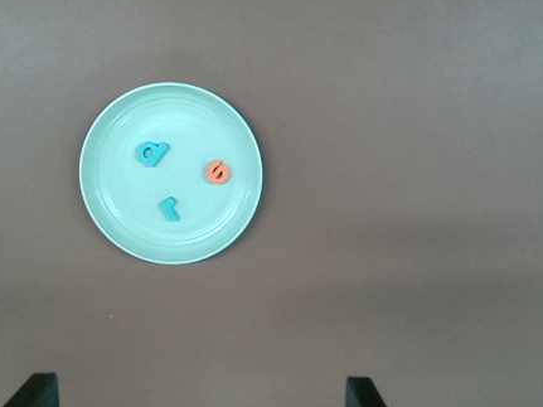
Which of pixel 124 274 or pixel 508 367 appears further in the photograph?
pixel 508 367

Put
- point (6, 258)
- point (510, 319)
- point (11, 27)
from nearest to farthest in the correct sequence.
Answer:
point (11, 27) < point (6, 258) < point (510, 319)

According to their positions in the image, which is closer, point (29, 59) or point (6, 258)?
point (29, 59)

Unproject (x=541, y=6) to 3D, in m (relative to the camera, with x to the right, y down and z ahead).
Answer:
(0.290, -0.212, 0.544)

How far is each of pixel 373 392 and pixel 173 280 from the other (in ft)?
1.502

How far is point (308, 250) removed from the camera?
0.574 m

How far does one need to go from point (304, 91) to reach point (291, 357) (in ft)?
1.039

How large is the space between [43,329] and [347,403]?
0.527 metres

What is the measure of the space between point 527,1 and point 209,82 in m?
0.353

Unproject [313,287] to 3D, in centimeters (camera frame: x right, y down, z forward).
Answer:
(4.9, 10.0, 58.3)

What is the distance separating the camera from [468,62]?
549 millimetres

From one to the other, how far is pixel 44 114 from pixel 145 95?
119 millimetres

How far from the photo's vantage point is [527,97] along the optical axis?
56.1 cm

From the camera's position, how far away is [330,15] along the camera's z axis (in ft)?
1.737

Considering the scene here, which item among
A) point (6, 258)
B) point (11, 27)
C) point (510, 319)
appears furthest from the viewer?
point (510, 319)

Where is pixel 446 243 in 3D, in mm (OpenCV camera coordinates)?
(205, 48, 585)

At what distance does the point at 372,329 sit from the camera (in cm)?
59.8

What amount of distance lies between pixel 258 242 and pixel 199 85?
0.190 m

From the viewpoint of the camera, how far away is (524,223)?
58.7 centimetres

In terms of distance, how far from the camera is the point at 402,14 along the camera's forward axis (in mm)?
535

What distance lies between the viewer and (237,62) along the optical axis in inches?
20.90

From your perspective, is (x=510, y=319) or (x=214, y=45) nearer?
(x=214, y=45)

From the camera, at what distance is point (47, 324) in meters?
0.569
